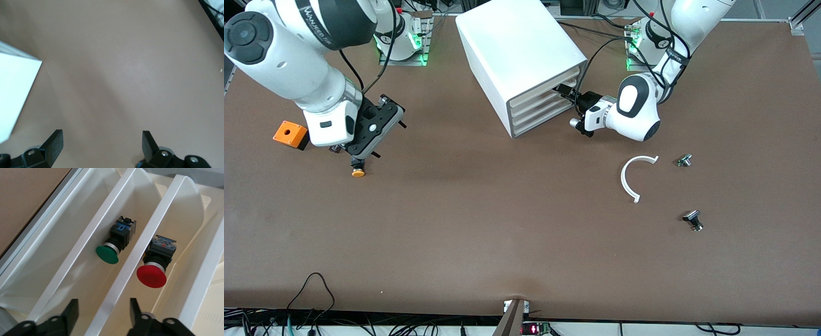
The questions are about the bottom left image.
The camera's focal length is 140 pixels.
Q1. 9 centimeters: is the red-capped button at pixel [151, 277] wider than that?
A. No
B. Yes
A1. A

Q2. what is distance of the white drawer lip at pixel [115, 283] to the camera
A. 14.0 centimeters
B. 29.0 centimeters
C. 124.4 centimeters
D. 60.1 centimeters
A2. A

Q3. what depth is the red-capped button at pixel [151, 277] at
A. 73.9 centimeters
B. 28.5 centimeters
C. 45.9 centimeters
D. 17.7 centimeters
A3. D

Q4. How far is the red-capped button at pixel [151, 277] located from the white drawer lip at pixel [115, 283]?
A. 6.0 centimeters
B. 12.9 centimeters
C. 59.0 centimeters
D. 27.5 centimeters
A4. A

